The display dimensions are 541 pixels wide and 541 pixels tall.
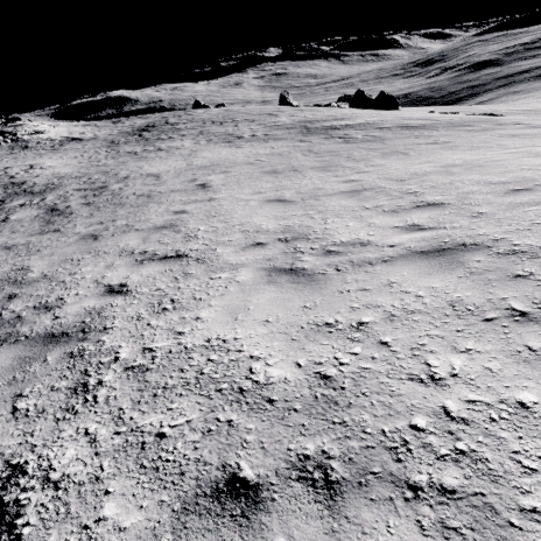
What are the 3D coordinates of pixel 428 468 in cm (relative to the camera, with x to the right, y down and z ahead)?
(68, 83, 159)

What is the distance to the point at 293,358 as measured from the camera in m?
2.63

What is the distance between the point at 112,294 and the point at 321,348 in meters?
3.43

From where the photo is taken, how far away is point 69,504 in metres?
2.03

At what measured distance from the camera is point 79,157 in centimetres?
2868

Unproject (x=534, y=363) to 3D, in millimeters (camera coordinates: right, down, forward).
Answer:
(1455, 505, 1970)

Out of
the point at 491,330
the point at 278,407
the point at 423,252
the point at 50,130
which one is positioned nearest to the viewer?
the point at 278,407

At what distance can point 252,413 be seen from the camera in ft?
7.29

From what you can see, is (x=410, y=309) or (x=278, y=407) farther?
(x=410, y=309)

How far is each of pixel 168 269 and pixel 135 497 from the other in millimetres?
3823

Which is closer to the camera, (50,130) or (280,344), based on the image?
(280,344)

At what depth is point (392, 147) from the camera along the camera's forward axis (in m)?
13.1

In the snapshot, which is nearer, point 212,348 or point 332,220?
point 212,348

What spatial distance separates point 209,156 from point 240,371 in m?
16.8

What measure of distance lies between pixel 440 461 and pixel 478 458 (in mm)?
156

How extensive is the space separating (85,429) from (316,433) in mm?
1538

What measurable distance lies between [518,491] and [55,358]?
3.70 metres

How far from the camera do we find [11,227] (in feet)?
38.7

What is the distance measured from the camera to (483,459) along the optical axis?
5.08 feet

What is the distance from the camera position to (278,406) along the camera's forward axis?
2.21 m

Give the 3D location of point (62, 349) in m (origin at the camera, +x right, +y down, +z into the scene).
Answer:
(-1.98, 0.74, 3.83)

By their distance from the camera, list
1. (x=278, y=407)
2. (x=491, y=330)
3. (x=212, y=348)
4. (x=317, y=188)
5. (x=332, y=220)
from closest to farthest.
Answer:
(x=278, y=407), (x=491, y=330), (x=212, y=348), (x=332, y=220), (x=317, y=188)

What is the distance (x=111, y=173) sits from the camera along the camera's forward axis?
19.0 metres
